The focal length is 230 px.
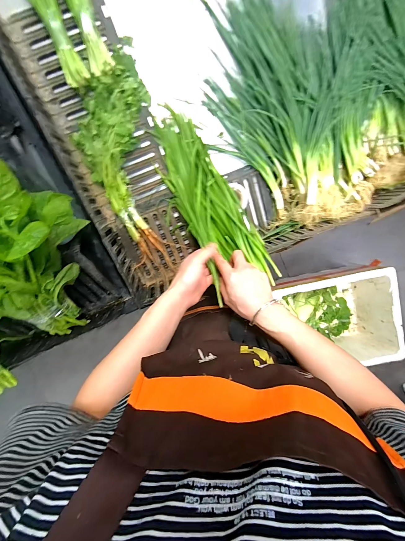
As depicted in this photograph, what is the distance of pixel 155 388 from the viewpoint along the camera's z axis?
0.233m

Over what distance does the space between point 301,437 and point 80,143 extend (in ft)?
1.820

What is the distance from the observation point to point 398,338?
111.1 cm

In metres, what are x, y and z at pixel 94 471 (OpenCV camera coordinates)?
(-0.072, 0.134, 0.156)

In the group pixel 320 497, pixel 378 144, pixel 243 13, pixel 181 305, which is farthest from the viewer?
pixel 378 144

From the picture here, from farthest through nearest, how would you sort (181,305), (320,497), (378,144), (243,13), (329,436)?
1. (378,144)
2. (243,13)
3. (181,305)
4. (329,436)
5. (320,497)

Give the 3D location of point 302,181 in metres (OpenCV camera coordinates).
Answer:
(0.215, -0.192, 0.504)

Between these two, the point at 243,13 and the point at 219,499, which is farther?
the point at 243,13

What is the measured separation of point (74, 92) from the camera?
43.8cm

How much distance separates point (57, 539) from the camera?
132 mm

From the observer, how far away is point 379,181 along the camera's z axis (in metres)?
0.547

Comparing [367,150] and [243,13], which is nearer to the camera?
[243,13]

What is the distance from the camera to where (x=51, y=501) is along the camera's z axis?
0.500 feet

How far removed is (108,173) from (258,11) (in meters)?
0.424

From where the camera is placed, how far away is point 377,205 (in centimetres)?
51.9

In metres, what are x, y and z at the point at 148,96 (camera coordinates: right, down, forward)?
(-0.109, -0.347, 0.467)

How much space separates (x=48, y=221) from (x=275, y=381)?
39.6 centimetres

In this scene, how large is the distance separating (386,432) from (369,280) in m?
1.172

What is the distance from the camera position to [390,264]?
1327 millimetres

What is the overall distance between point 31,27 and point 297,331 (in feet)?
2.258

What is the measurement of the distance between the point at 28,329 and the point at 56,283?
0.787ft

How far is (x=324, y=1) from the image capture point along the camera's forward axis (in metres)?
0.467
